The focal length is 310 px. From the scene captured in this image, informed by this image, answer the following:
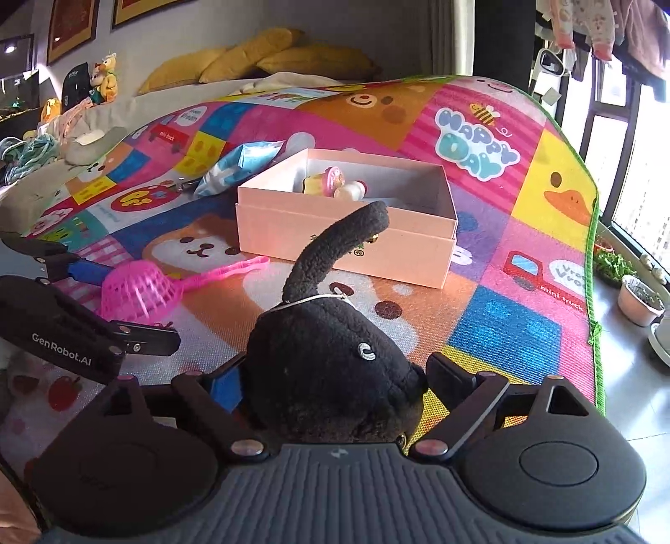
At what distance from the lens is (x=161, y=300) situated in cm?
20.2

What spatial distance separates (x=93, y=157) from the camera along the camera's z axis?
3.274ft

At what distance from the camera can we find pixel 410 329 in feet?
0.745

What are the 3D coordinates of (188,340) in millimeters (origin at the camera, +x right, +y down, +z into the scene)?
(-105, 41, 198)

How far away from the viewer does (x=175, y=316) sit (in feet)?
0.708

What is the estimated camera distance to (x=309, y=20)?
95.3 cm

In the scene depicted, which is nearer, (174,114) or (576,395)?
(576,395)

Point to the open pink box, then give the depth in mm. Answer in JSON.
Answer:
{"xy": [293, 229], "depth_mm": 271}

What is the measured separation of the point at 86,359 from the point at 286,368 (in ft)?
0.315

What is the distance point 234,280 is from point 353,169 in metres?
0.242

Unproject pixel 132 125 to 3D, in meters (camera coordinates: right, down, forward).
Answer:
(-0.950, -0.724, 1.074)

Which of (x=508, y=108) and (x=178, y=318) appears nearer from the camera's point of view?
(x=178, y=318)

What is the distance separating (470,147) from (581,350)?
0.335m

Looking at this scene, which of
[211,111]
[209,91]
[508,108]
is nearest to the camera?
[508,108]

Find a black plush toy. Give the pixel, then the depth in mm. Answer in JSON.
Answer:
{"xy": [330, 368], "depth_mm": 104}

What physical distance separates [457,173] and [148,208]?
0.456m

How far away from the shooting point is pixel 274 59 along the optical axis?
2.957ft

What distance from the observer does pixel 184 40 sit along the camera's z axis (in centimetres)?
102.0

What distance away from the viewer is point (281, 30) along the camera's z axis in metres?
0.863
